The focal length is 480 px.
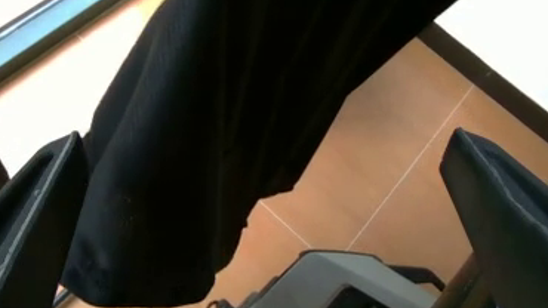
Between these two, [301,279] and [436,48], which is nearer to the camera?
[301,279]

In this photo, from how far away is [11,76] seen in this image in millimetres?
1247

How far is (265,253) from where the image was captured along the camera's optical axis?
4.095 ft

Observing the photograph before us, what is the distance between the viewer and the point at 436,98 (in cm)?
160.6

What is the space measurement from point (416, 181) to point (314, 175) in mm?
318

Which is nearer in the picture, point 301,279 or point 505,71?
point 301,279

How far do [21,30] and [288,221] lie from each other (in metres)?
0.90

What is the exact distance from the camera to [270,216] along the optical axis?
129.3cm

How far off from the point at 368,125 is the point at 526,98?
0.51 metres

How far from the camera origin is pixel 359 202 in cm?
138.3

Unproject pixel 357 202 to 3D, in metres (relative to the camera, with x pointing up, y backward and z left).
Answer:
(-0.137, -1.383, -0.231)

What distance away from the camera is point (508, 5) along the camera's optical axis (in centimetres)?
141.3

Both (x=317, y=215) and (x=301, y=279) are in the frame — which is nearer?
(x=301, y=279)

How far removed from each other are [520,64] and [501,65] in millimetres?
60

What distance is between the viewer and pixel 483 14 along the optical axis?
148.3 centimetres

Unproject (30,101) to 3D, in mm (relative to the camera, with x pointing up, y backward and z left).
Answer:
(141, -1232, 653)

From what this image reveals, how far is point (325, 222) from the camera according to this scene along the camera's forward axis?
1.33 metres

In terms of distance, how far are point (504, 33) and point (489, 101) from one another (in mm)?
251

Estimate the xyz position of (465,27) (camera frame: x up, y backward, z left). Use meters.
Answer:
(0.392, -1.555, -0.588)

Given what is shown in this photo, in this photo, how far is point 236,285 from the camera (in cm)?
119.4

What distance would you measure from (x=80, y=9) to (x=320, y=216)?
0.90 meters
